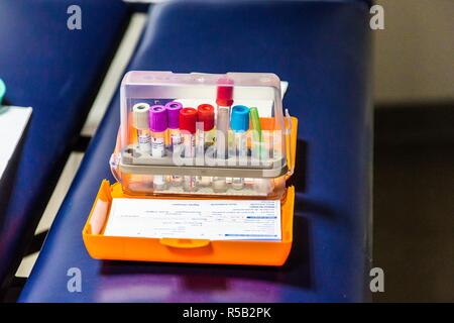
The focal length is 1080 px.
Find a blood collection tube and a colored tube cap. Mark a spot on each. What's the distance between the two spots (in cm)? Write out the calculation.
Blood collection tube: pixel (222, 128), depth ~ 103.8 cm
Colored tube cap: pixel (225, 92), depth ~ 105.8 cm
Gap across the image ~ 3.6 cm
Depth gap = 105.8 - 103.8 = 2.0 cm
Straight-line distance = sqrt(gap across the image**2 + depth gap**2) = sqrt(3.6**2 + 2.0**2) = 4.1 cm
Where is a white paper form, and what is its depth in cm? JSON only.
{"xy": [195, 219], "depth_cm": 100.2}
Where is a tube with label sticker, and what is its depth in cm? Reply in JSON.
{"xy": [175, 134], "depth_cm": 102.8}
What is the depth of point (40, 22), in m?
1.307
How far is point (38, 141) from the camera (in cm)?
116.4
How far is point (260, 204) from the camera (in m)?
1.019
